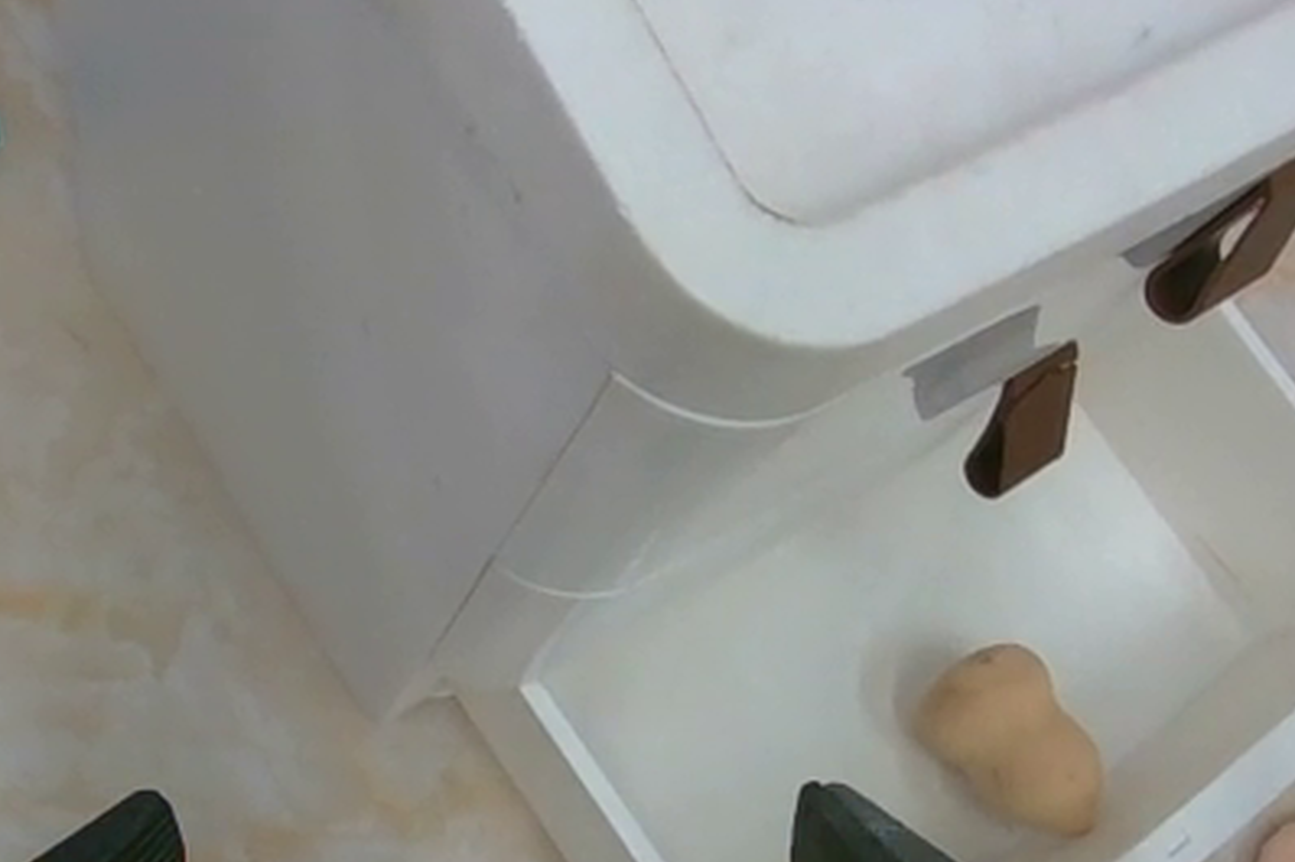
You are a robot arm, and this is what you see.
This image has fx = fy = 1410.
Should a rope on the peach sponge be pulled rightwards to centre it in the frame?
No
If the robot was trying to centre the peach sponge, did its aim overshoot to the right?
No
